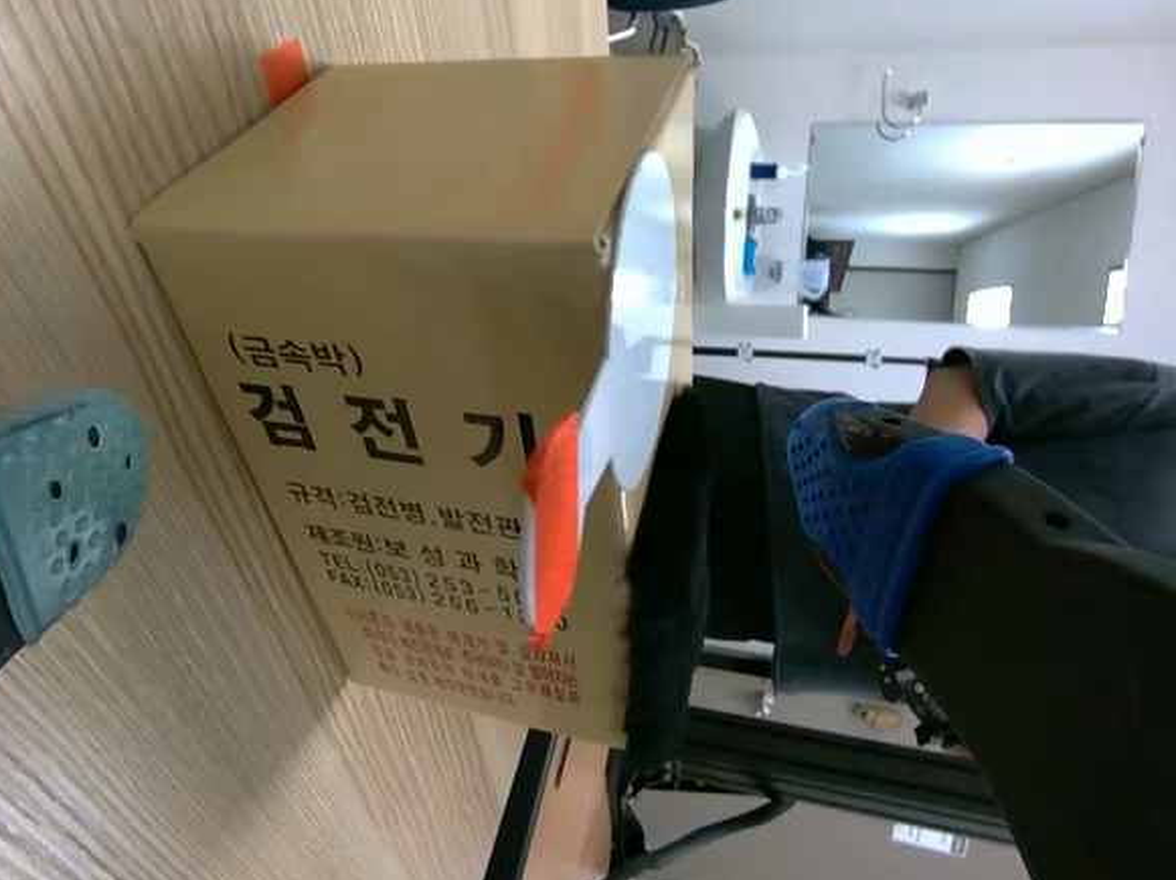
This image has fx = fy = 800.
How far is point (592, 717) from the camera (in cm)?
22.9
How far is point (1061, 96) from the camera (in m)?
2.074
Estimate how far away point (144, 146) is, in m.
0.166
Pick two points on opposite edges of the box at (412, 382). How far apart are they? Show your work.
Real size ≈ 19.1 cm
Edge pixels: (412, 65), (412, 692)
Size in the image = 692 - 65 = 627 px
